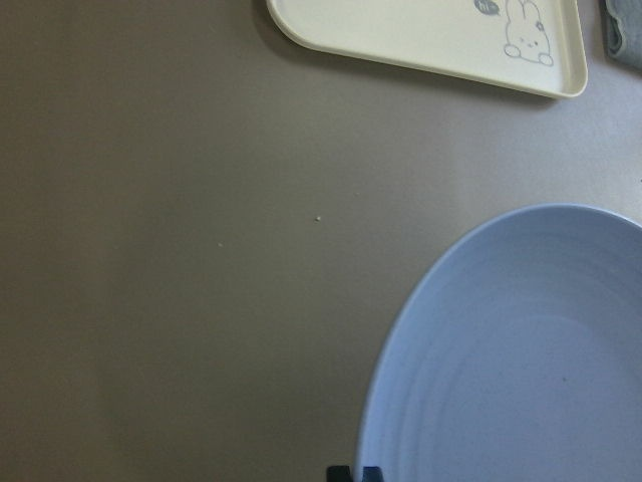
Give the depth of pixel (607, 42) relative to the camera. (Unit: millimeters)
446 millimeters
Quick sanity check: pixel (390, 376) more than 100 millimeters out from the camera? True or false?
True
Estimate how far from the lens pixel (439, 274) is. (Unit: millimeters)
188 millimeters
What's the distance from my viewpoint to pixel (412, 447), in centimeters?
18.2 centimeters
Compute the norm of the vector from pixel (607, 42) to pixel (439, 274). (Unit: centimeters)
40.1 centimeters
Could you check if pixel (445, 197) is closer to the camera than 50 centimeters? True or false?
True
